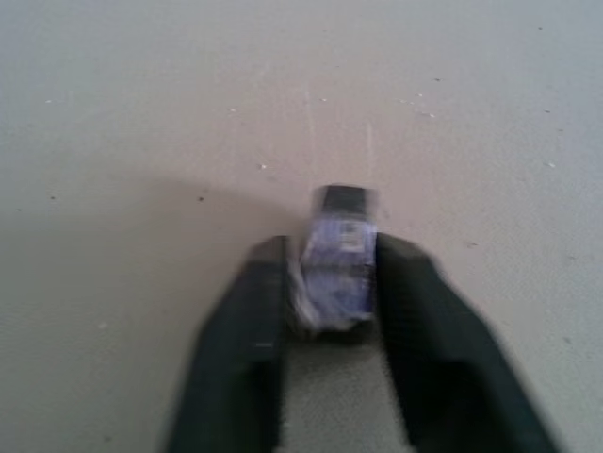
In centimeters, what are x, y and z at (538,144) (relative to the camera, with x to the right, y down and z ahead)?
(9.1, -3.1, 13.8)

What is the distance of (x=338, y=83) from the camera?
159mm

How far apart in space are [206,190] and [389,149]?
2.62 inches

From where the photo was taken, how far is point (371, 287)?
85 mm

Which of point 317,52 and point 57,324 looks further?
point 317,52

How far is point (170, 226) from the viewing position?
112 millimetres

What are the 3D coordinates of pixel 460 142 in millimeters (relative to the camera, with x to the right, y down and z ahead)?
(61, -31, 138)

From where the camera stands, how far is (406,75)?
0.17 m

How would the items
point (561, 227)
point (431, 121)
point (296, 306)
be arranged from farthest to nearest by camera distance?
point (431, 121) → point (561, 227) → point (296, 306)

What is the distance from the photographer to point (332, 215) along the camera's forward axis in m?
0.09

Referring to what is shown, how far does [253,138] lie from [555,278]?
4.21 inches

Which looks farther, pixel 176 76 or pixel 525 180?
pixel 176 76

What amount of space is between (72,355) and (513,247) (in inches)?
4.89

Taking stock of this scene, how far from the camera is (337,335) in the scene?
9.2 centimetres

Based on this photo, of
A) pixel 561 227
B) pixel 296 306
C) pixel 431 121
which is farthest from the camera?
pixel 431 121

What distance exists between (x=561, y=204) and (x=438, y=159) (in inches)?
1.65

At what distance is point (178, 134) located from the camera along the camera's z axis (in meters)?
0.14

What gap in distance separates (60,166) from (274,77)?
9.1cm

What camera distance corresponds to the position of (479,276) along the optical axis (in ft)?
0.34

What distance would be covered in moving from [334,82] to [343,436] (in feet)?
0.44

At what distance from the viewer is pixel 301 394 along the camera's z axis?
8.4 cm

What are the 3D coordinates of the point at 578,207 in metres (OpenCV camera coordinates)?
(0.093, -0.006, 0.121)
